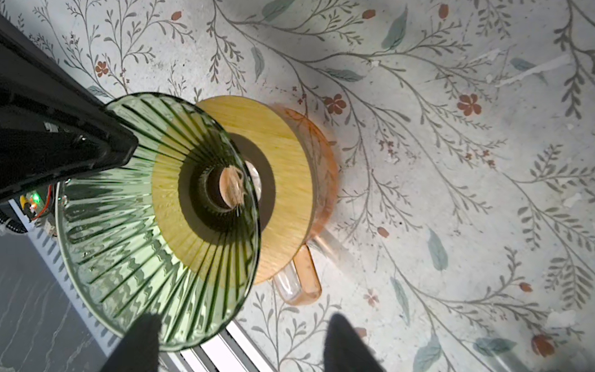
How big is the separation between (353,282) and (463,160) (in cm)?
11.2

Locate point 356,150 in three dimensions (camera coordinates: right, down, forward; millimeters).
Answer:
(42, -26, 291)

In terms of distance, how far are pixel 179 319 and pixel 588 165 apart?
250 millimetres

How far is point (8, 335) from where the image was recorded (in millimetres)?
406

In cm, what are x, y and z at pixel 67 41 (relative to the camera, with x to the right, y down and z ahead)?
(-24.2, -14.0, 35.2)

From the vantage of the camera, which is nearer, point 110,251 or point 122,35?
point 110,251

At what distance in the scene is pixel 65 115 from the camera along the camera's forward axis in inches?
5.12

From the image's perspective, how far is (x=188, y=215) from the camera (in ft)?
0.67

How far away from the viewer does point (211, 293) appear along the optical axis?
16.5 centimetres

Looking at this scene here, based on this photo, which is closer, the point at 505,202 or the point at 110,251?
the point at 110,251

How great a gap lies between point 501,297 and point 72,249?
0.26 metres

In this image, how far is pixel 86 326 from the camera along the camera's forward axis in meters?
0.38

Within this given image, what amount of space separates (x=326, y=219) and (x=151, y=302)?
15.6 cm

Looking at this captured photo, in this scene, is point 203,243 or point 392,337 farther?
point 392,337

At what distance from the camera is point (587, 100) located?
0.828 ft

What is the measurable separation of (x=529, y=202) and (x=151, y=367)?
25.5cm

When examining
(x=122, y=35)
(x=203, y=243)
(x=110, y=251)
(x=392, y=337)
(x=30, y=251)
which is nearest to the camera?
(x=110, y=251)

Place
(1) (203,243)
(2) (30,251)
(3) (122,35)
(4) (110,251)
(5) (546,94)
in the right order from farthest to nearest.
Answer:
(2) (30,251) > (3) (122,35) > (5) (546,94) > (1) (203,243) > (4) (110,251)

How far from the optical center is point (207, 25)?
0.31 metres

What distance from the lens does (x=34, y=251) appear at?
388mm

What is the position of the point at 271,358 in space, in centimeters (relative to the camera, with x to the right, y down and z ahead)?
(-2.4, 12.4, 32.6)

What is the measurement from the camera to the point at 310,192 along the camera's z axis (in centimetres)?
20.1

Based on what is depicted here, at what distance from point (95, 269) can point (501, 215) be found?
24.5 cm
